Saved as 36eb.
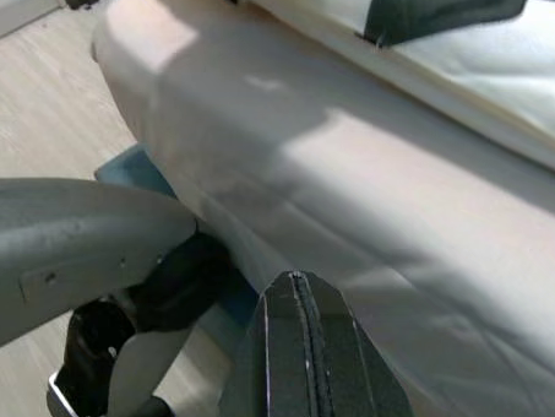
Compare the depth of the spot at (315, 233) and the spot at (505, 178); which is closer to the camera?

The spot at (505, 178).

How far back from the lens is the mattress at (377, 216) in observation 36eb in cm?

24 cm.

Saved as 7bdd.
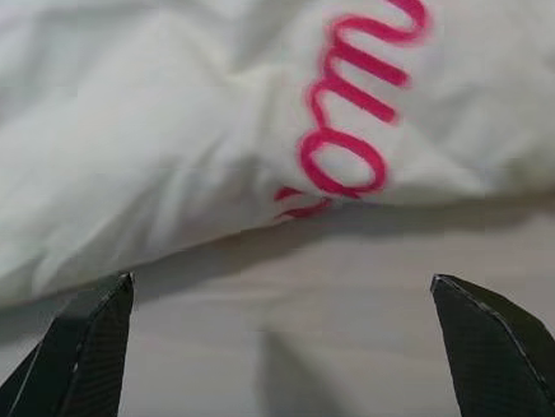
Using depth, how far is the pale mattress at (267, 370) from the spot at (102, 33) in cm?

11 cm.

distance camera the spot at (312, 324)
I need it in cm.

17 cm.

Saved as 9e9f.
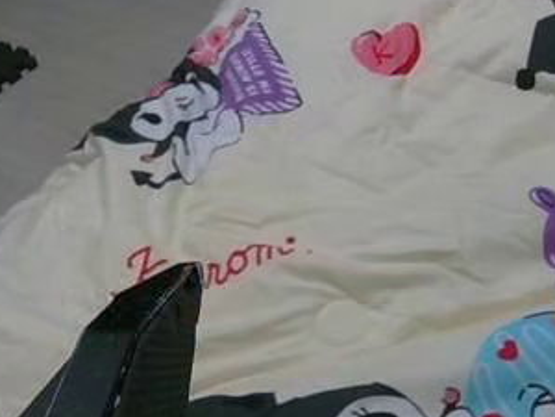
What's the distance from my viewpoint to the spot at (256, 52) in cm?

76 cm.

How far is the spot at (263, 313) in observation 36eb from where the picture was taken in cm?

9 cm.

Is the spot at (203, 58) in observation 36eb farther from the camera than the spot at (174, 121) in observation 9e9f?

No.

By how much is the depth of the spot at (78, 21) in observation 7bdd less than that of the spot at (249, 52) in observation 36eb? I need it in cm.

17 cm.

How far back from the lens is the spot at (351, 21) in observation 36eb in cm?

25 cm.

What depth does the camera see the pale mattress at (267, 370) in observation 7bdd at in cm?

17 cm.

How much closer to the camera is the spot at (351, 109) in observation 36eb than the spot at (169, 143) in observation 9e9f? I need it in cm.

43 cm.

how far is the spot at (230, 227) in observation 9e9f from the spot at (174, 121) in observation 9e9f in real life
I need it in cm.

16 cm.

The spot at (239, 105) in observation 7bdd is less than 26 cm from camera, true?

Yes.

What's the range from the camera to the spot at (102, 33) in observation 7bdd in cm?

15 cm.

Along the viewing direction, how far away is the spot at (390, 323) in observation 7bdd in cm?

16 cm.

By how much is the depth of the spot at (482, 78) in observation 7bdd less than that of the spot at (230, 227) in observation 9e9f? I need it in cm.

47 cm.

